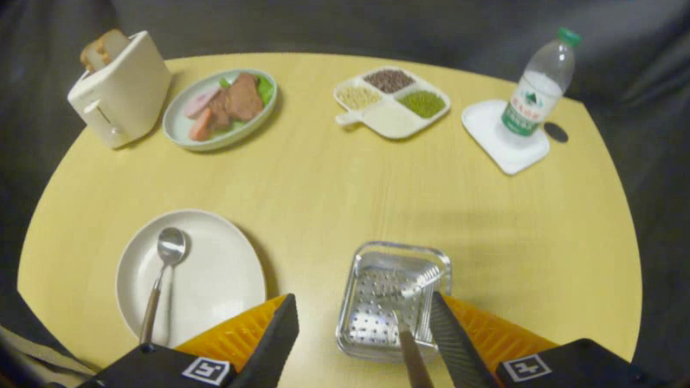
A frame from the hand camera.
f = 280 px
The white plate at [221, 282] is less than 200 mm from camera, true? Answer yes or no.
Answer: no
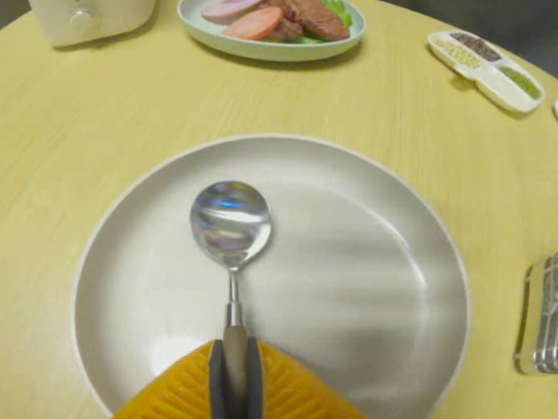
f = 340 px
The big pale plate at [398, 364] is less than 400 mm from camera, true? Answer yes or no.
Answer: yes
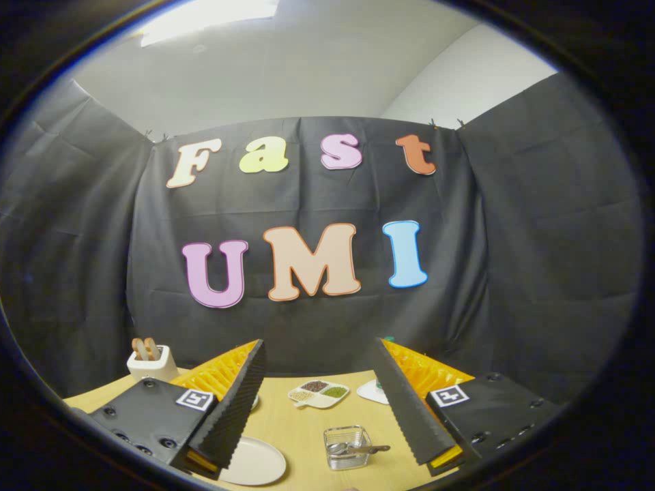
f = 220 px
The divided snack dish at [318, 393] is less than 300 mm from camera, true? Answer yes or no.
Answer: no
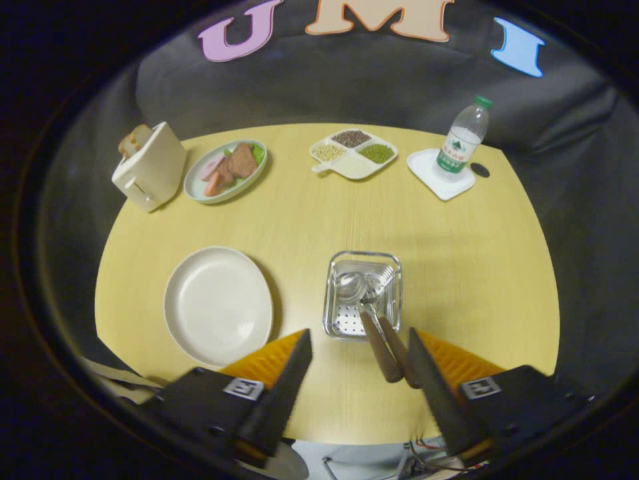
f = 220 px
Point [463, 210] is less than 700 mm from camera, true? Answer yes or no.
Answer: yes
